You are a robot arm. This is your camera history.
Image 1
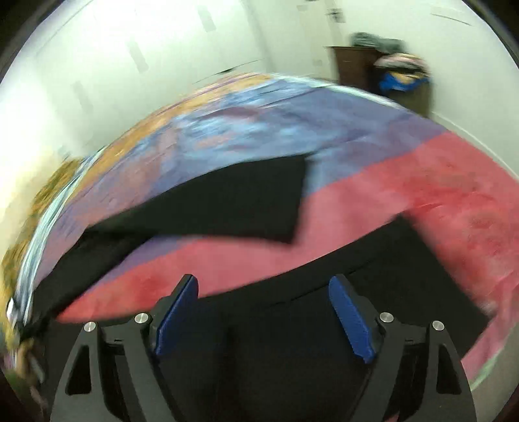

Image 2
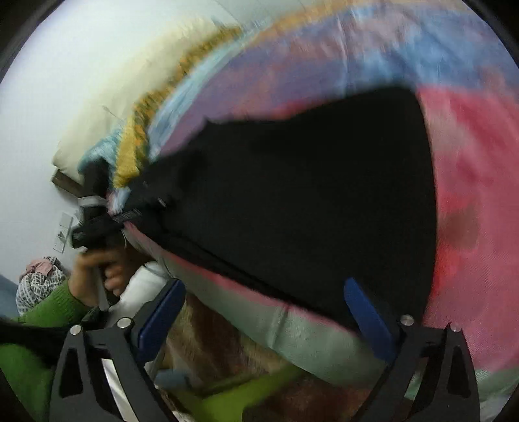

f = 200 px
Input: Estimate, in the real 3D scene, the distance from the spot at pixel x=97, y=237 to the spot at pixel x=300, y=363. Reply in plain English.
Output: Roughly 264 millimeters.
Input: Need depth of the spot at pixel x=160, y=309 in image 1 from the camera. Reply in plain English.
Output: Roughly 73 millimeters.
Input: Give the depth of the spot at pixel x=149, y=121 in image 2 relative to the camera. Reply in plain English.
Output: I'd estimate 729 millimeters.
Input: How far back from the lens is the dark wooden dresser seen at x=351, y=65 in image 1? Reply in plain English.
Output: Its depth is about 1130 millimeters.
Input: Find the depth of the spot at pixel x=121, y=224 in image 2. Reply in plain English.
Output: Estimated at 198 millimeters.
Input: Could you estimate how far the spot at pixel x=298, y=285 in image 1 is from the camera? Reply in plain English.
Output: It's 143 millimeters away.
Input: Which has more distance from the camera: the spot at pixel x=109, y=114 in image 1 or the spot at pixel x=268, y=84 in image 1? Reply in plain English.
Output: The spot at pixel x=109, y=114 in image 1 is further away.
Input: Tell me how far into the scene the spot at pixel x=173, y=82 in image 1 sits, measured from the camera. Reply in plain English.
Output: That's 1558 millimeters.
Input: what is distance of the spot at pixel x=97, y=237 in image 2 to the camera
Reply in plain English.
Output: 188 millimeters or so.
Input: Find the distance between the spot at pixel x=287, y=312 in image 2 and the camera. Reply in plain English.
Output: 114 millimeters or so.
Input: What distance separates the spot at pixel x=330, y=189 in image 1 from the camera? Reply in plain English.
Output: 199 millimeters.
